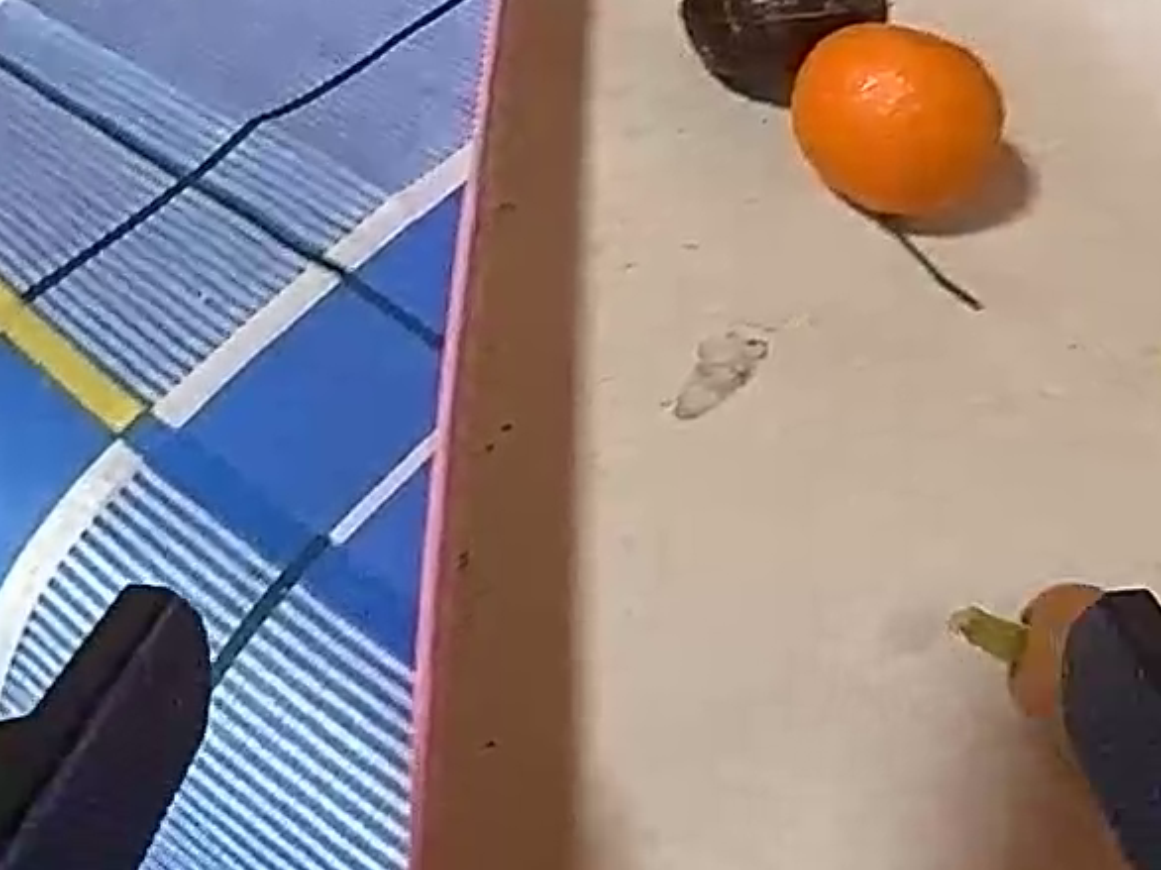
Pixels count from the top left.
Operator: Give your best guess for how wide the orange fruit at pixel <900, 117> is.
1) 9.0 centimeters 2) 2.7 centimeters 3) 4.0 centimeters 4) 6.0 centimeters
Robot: 3
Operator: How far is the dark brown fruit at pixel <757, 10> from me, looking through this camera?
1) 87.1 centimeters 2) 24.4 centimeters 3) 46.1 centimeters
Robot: 2
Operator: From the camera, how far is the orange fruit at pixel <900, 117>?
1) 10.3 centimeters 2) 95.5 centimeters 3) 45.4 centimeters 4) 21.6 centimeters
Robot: 4
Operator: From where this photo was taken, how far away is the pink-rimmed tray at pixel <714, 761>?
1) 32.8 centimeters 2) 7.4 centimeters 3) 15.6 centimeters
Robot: 3
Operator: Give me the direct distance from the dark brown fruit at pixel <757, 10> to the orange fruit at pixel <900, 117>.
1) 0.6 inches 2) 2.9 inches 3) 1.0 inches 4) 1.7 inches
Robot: 4
